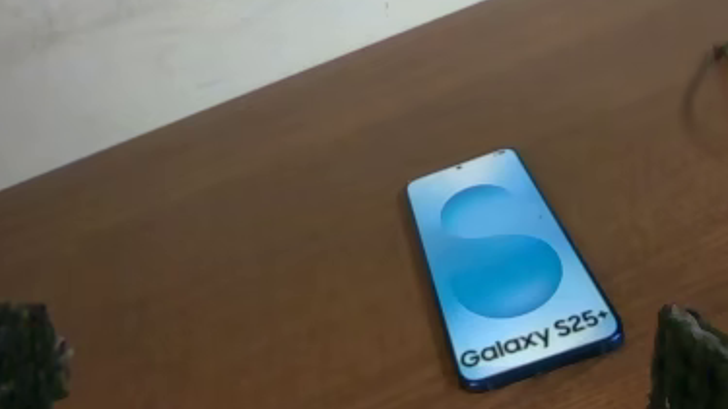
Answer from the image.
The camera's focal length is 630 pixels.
Query: How much jaw opening does the phone at [530, 320] require? Tell me briefly.
Result: Approximately 7.4 centimetres.
Query: how far away is the phone at [530, 320] from the camera in this shot
Tell me briefly.
Result: The camera is 29.0 centimetres from the phone at [530, 320].
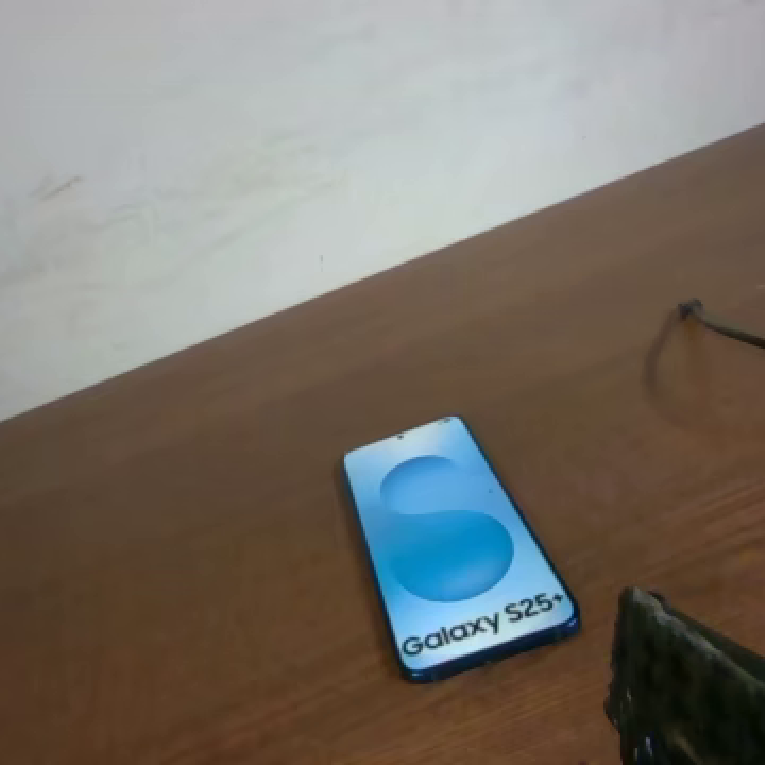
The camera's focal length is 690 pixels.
Query: how far away is the phone at [479, 604] from the camera in this shot
Tell me briefly.
Result: The camera is 29.1 centimetres from the phone at [479, 604].
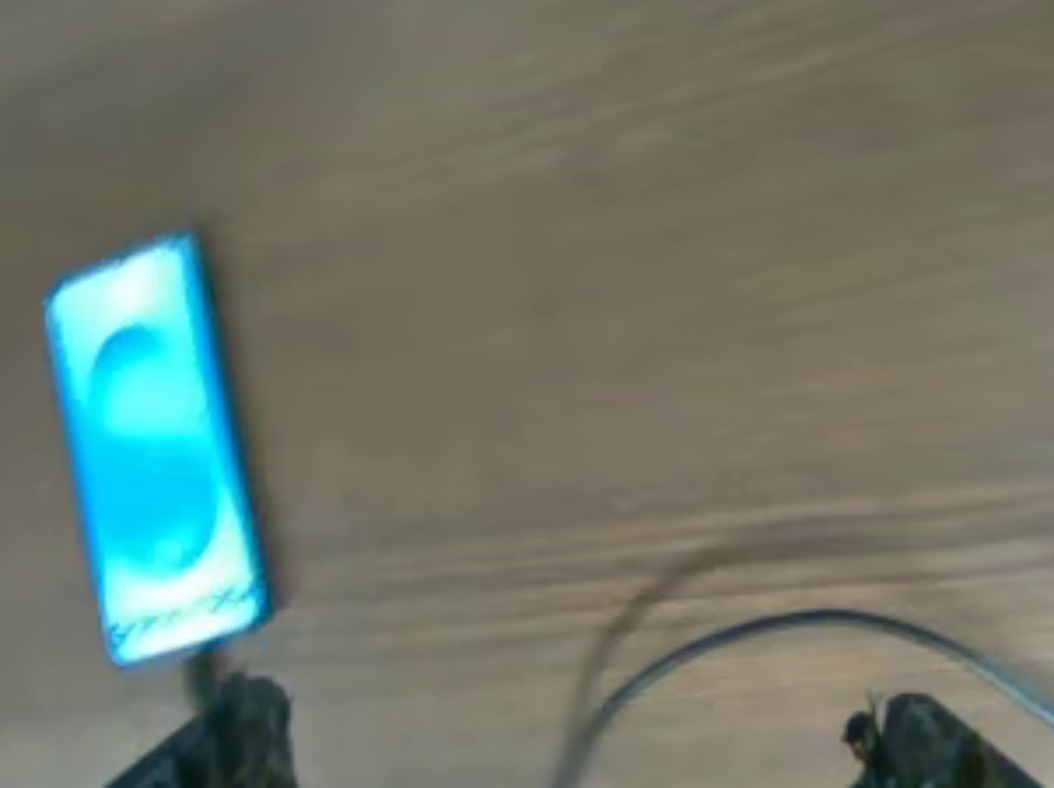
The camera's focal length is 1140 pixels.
Query: how far away is the phone at [176, 569] from the camera in this shot
Tell me briefly.
Result: The camera is 43.4 centimetres from the phone at [176, 569].
